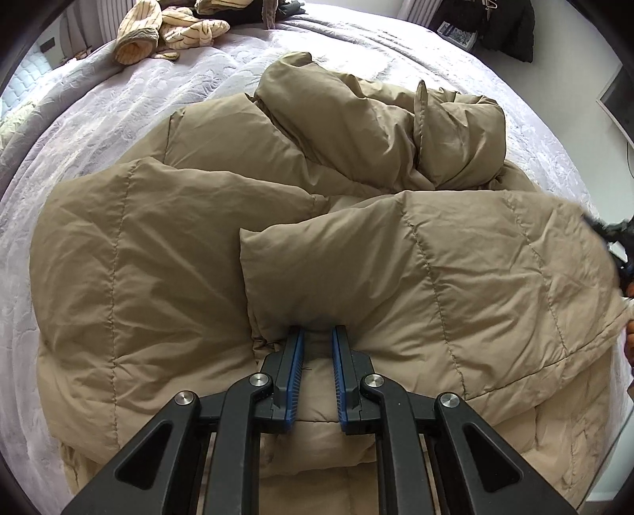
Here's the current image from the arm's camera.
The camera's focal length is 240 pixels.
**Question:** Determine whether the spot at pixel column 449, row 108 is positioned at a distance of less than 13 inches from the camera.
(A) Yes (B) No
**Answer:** (A)

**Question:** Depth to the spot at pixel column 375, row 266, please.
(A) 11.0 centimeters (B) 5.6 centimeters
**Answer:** (A)

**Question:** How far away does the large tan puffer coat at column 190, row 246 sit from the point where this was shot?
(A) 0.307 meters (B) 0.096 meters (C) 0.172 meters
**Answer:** (B)

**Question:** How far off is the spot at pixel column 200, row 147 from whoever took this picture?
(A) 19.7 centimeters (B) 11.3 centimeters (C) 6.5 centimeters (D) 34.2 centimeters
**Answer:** (B)

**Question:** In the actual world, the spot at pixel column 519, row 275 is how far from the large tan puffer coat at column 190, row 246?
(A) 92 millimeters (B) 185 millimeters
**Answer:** (B)

